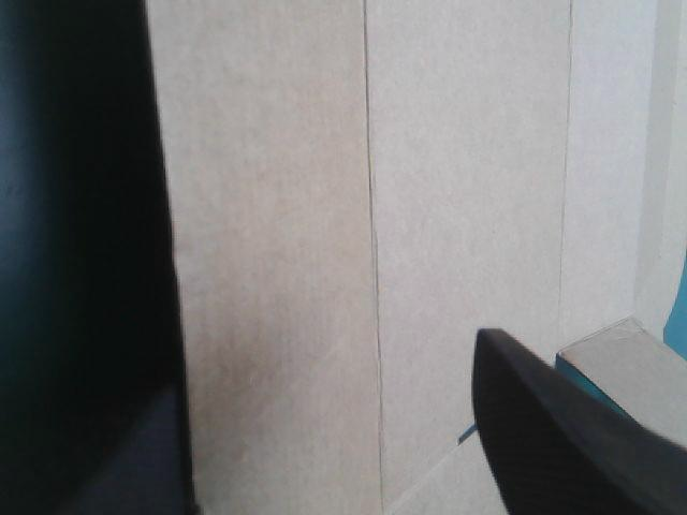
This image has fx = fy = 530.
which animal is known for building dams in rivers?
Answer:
the beaver
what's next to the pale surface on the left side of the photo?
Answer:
a very dark, almost black area is next to it.
How much more distant than point [163, 259] is point [651, 402]?
Answer:
About 19.4 centimeters further away.
Which sits further from the lens, point [538, 231] or point [53, 403]?
Answer:
That's point [538, 231].
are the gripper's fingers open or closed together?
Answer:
they're open, with a wide gap between them.
What's the depth to the point seen at [321, 215]?
Answer:
It's roughly 16.1 centimeters from the lens.
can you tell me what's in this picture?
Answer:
it's a close-up of a pale, cardboard-like surface with thin lines running along it, with dark gripper fingers at the bottom and some teal showing at the right.
